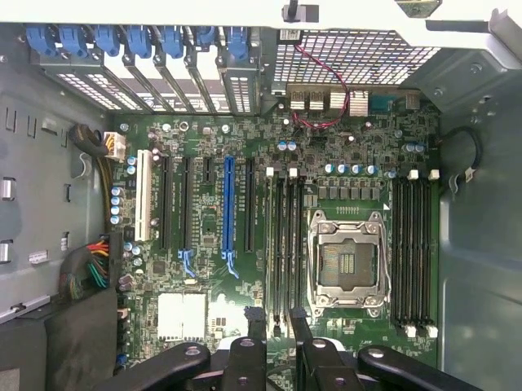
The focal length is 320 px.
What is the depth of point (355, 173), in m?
0.314
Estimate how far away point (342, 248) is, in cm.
31.6
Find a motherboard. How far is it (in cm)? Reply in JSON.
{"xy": [269, 213], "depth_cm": 31.8}
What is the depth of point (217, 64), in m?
0.213
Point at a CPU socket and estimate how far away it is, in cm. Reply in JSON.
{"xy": [348, 277], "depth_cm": 31.5}
